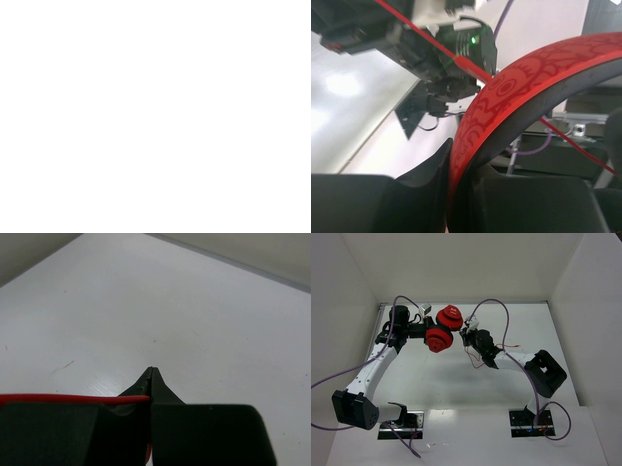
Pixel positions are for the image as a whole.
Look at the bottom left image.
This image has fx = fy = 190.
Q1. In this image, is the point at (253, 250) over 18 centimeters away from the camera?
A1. Yes.

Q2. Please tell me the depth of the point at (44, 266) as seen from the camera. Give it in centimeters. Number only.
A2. 50.4

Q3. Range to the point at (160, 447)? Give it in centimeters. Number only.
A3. 3.0

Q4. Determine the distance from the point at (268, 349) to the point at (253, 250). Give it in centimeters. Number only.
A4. 24.0

